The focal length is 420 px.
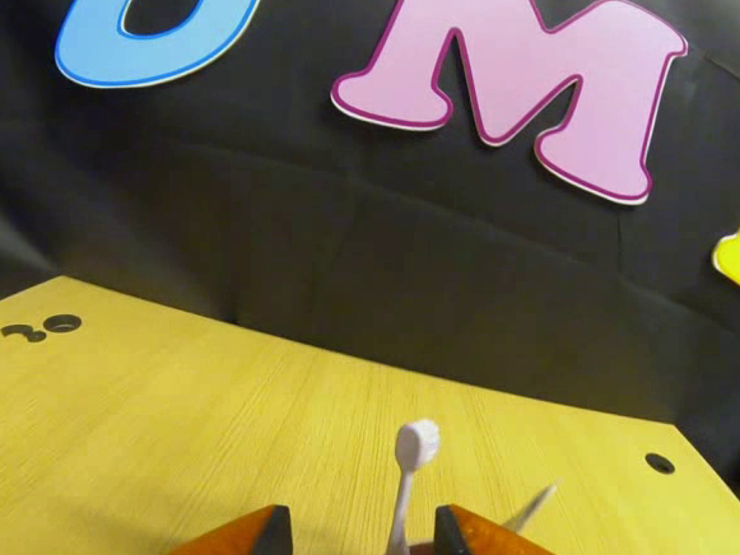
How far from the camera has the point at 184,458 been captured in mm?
273

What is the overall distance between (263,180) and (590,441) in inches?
20.98

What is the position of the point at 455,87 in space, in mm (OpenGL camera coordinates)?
(82, 217, -359)

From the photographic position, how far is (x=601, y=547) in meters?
0.245

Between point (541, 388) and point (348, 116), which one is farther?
point (541, 388)

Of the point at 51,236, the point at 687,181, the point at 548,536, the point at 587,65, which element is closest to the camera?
the point at 548,536

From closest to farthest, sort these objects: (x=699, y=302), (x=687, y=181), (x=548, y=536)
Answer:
1. (x=548, y=536)
2. (x=687, y=181)
3. (x=699, y=302)

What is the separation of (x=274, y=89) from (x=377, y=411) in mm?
400

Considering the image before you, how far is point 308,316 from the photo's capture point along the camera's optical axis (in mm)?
500

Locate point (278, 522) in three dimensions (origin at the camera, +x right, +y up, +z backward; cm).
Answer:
(-3.2, -9.4, -11.4)

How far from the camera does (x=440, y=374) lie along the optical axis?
20.37 inches

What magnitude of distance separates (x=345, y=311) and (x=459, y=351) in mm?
155

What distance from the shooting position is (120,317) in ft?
1.531

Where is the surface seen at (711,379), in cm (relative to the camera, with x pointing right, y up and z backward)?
(53.3, -15.5, -44.9)

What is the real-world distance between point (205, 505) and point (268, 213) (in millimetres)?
336

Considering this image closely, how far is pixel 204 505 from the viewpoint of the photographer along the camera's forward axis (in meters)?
0.232

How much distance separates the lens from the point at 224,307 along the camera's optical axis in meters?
0.511

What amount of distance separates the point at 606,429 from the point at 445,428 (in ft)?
0.864

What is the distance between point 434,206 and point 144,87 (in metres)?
0.366

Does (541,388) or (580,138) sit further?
(541,388)

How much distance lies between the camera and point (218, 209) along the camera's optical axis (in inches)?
17.35

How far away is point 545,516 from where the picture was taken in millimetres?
287
